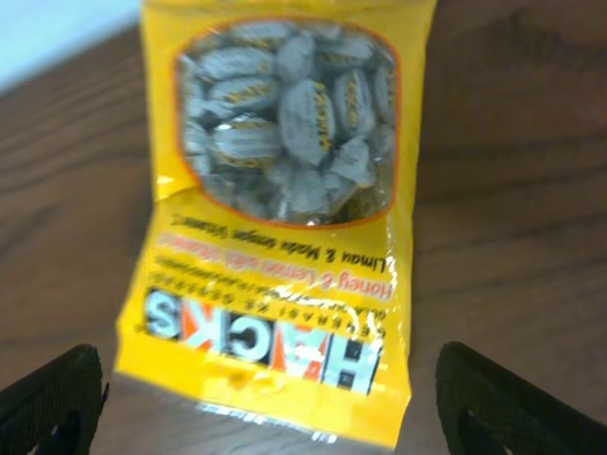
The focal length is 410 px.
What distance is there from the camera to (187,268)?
151mm

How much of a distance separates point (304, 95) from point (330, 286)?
6.7cm

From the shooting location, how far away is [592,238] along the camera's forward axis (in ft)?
0.513

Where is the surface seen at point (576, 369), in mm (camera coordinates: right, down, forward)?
(97, 51, 156)

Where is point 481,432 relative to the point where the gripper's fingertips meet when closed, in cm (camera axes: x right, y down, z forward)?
(4.1, 0.2, -1.8)

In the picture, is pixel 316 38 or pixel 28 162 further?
pixel 28 162

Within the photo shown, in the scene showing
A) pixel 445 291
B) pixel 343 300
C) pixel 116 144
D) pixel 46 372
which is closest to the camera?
pixel 46 372

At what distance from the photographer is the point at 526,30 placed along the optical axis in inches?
6.35

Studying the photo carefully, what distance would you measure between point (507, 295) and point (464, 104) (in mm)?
74

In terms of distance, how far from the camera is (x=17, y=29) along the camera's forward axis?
185mm

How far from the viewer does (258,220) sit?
146mm

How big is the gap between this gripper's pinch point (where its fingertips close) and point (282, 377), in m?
0.059

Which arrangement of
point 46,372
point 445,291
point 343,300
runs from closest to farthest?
1. point 46,372
2. point 343,300
3. point 445,291

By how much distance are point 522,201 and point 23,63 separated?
0.234m

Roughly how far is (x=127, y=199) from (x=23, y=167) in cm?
6.1

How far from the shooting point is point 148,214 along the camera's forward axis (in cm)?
17.9

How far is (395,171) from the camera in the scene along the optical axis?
144 mm

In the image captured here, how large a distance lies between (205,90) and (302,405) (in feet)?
0.397

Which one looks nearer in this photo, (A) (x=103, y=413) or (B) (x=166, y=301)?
(B) (x=166, y=301)

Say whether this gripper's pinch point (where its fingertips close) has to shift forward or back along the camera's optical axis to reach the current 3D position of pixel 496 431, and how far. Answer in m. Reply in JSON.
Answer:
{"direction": "back", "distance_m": 0.023}

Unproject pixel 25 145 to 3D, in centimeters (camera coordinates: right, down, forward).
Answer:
(-13.8, -4.1, 18.9)

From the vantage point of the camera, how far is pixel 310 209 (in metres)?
0.144

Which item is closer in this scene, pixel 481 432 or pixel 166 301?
pixel 481 432

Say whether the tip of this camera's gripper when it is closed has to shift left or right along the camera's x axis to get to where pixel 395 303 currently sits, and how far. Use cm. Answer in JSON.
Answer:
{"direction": "right", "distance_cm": 4.0}

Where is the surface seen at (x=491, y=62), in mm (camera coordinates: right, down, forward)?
(71, -63, 163)

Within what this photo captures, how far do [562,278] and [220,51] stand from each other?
5.85 inches

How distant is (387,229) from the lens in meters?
0.142
